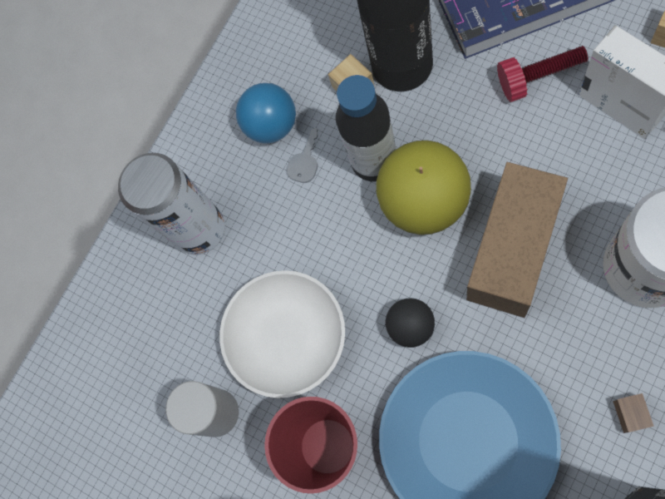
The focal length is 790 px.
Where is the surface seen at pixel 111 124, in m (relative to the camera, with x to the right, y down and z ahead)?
(-0.496, -0.281, 1.782)

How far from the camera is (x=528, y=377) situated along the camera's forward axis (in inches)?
25.89

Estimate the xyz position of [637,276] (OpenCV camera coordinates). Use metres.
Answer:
(0.235, 0.021, 0.610)

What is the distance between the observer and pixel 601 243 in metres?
0.699

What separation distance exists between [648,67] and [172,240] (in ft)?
1.405

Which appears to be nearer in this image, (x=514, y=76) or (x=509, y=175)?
(x=509, y=175)

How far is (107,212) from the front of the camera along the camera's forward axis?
1727 millimetres

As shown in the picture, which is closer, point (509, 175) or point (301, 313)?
point (509, 175)

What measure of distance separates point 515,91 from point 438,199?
0.463 feet

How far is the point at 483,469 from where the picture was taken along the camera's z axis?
0.662 m

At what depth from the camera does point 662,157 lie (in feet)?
2.332

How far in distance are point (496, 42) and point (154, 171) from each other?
352 millimetres

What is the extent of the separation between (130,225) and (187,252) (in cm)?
7.1

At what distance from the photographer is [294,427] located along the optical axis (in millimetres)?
661

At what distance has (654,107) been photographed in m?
0.662

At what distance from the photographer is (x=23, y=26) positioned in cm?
188.7

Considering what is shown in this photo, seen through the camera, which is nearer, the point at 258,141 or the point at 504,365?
the point at 504,365

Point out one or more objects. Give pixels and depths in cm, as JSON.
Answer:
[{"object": "key", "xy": [304, 162], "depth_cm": 75.8}, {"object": "bottle", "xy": [364, 126], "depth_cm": 63.8}, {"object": "block", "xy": [632, 413], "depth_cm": 63.9}, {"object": "can", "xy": [170, 203], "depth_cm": 62.9}]
